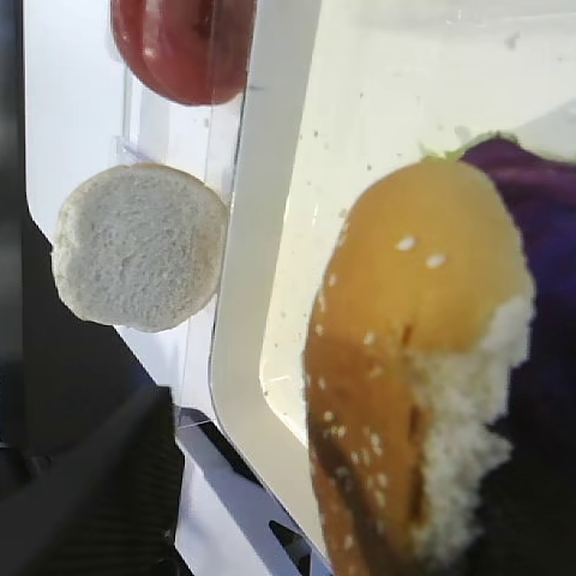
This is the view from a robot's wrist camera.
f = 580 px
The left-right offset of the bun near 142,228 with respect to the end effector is 7.1 centimetres to the left.
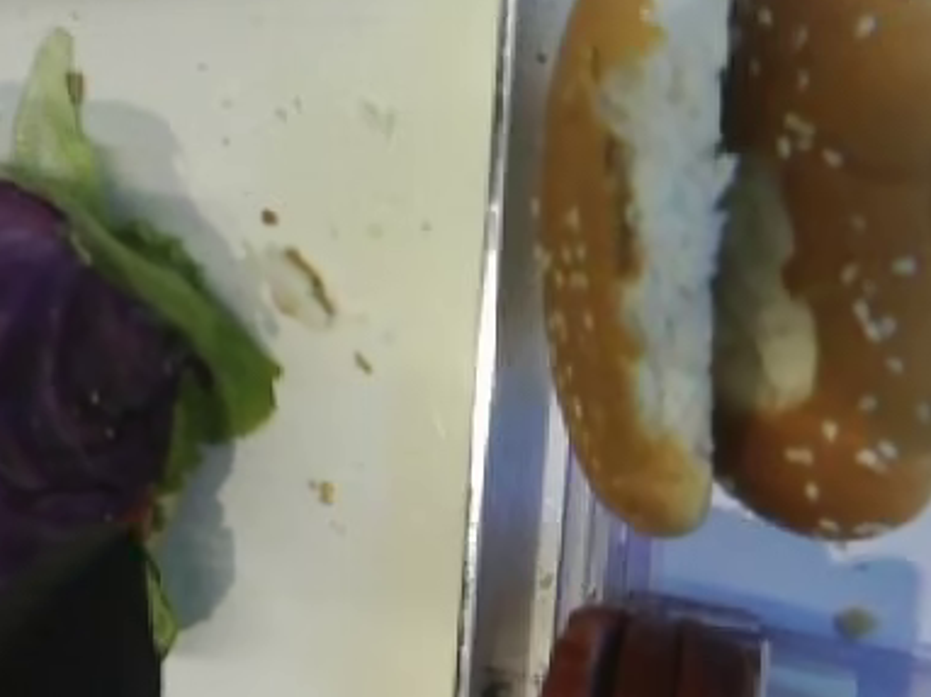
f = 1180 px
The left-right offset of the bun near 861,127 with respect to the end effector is 3.8 centimetres to the right.
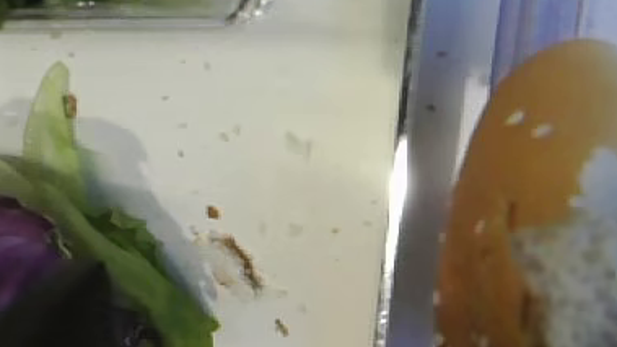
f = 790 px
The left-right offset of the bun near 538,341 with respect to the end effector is 2.2 centimetres to the right.
